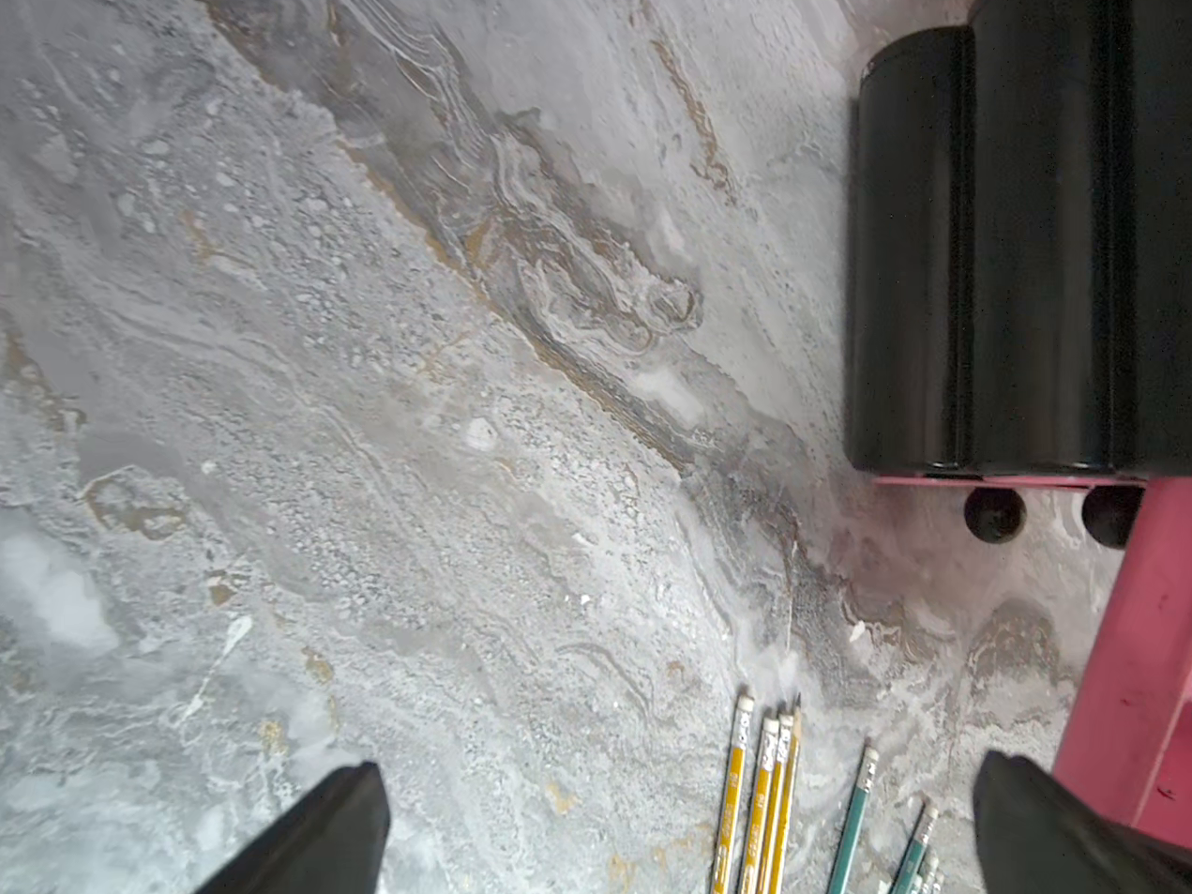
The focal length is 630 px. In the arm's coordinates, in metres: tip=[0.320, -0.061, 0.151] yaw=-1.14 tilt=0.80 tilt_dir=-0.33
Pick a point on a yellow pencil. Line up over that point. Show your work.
Yellow pencil: pixel (742, 708)
Where the gripper would land: (436, 619)
Gap right in the image ≈ 0.127 m
Gap up in the image ≈ -0.051 m
Image right, in the arm's axes = (cos(yaw), sin(yaw)) = (cos(-1.14), sin(-1.14)) = (0.418, -0.909)
Image up, in the arm's axes = (-sin(yaw), cos(yaw)) = (0.909, 0.418)
Move = gap right · image right + gap up · image up = 0.127 · (0.418, -0.909) + (-0.051) · (0.909, 0.418) = (0.007, -0.137) m
New position = tip + move = (0.320, -0.061) + (0.007, -0.137) = (0.327, -0.198) m
Distance to move = √(0.007² + (-0.137)²) = 0.137 m
Already lined up (within 0.02 m)? 0.137 ≥ 0.02, so no
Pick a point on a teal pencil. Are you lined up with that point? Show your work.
Teal pencil: pixel (867, 763)
Where the gripper would land: (436, 619)
Gap right in the image ≈ 0.210 m
Gap up in the image ≈ -0.092 m
Image right, in the arm's axes = (cos(yaw), sin(yaw)) = (cos(-1.14), sin(-1.14)) = (0.418, -0.909)
Image up, in the arm's axes = (-sin(yaw), cos(yaw)) = (0.909, 0.418)
Move = gap right · image right + gap up · image up = 0.210 · (0.418, -0.909) + (-0.092) · (0.909, 0.418) = (0.004, -0.229) m
New position = tip + move = (0.320, -0.061) + (0.004, -0.229) = (0.324, -0.290) m
Distance to move = √(0.004² + (-0.229)²) = 0.229 m
Lined up (within 0.02 m)? 0.229 ≥ 0.02, so no
